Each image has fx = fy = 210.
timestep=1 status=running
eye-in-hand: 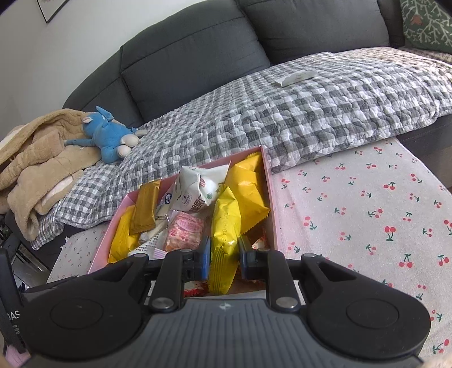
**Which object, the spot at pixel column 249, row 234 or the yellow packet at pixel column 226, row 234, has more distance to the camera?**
The spot at pixel column 249, row 234

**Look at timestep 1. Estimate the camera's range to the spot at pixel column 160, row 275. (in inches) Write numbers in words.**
Three inches

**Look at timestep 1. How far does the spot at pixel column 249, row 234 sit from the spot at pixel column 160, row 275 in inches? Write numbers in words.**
Five inches

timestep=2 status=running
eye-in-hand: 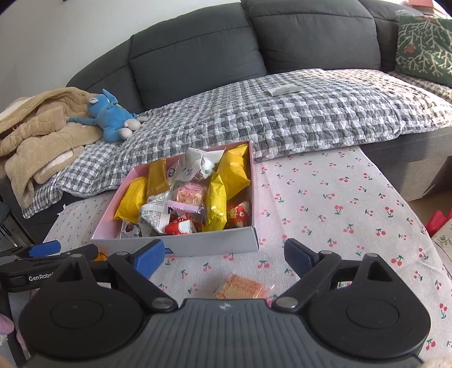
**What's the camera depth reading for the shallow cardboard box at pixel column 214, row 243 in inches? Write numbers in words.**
Nine inches

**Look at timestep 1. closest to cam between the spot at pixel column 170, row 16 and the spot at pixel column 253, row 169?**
The spot at pixel column 253, row 169

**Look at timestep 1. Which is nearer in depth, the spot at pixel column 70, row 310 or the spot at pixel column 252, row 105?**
The spot at pixel column 70, row 310

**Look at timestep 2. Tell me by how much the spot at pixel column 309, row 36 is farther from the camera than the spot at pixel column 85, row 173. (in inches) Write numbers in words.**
Four inches

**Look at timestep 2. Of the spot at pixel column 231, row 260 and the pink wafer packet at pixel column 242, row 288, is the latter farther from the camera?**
Nope

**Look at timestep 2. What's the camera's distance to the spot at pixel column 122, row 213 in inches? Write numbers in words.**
Thirteen inches

